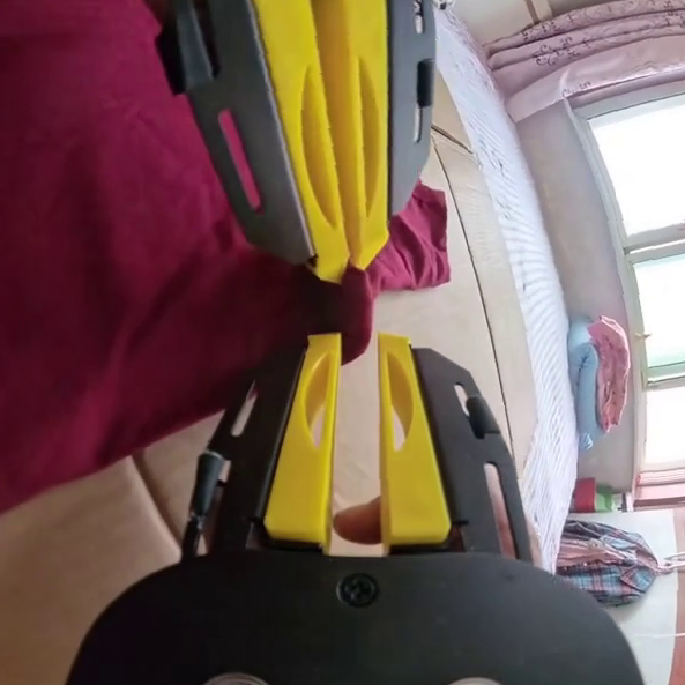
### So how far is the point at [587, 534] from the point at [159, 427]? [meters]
3.232 m

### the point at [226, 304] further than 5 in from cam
yes

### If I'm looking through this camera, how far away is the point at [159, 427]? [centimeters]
18.8 cm

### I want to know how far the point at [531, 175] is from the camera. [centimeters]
240.4 cm

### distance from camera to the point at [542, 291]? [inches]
61.5 in

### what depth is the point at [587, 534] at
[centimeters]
196.7 cm

